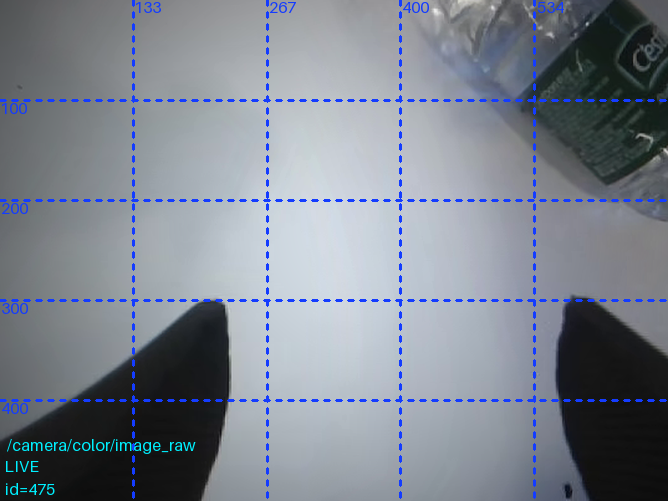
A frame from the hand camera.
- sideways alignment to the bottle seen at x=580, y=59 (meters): 0.073 right
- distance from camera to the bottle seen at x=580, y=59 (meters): 0.233
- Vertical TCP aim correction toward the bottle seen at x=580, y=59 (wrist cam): up
